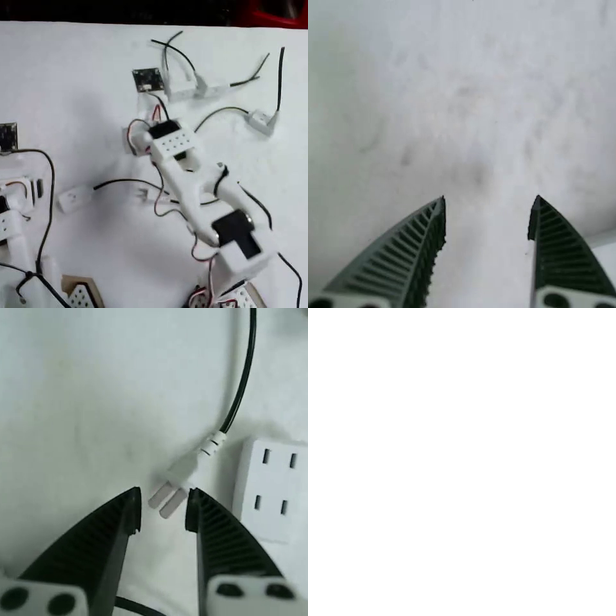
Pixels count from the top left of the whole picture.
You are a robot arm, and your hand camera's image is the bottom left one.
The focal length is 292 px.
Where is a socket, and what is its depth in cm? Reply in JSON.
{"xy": [269, 491], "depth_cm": 13.5}
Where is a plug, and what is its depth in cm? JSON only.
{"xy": [185, 468], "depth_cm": 16.4}
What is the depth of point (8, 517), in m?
0.184
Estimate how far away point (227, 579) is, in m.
0.080
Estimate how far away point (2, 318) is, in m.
0.186
